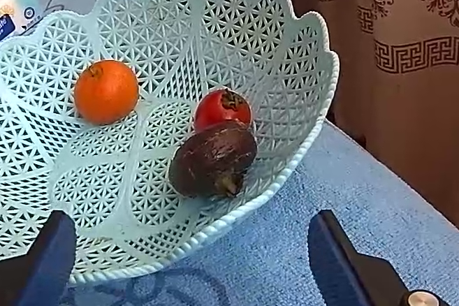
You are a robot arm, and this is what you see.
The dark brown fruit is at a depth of 172 millimeters.
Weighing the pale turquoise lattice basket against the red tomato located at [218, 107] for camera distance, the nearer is the red tomato.
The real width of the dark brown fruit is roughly 34 millimeters.
